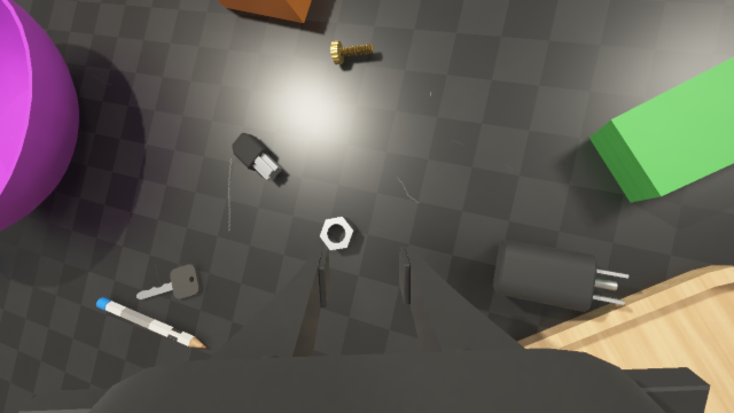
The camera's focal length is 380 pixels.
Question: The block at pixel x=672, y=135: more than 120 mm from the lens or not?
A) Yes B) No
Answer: A)

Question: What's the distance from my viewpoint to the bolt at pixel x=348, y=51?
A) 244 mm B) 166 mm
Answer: A)

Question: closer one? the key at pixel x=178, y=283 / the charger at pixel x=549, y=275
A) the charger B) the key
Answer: A)

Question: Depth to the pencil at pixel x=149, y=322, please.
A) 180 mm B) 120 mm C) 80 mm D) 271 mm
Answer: D)

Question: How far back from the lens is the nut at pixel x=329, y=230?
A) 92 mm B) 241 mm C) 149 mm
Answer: B)

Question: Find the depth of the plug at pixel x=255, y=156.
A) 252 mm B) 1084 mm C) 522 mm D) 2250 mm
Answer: A)

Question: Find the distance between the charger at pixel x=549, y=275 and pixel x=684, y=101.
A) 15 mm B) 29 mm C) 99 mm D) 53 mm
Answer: C)

